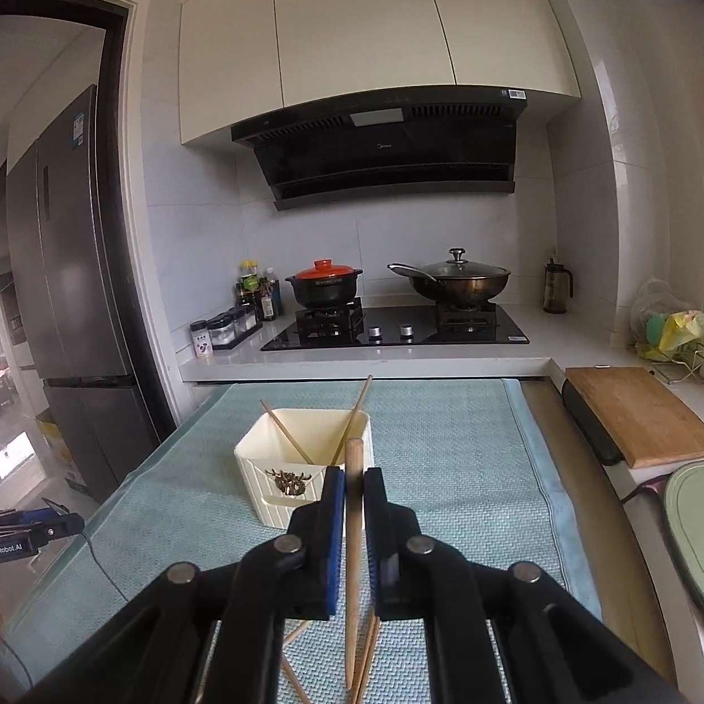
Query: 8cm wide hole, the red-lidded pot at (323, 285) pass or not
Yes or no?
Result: no
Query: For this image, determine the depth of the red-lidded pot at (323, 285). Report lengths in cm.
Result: Approximately 101.9cm.
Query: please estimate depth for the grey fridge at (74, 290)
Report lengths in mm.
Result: Around 882mm.
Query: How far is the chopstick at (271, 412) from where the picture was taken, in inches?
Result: Looks like 19.8in.
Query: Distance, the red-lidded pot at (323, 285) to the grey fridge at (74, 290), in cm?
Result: Roughly 89.3cm.
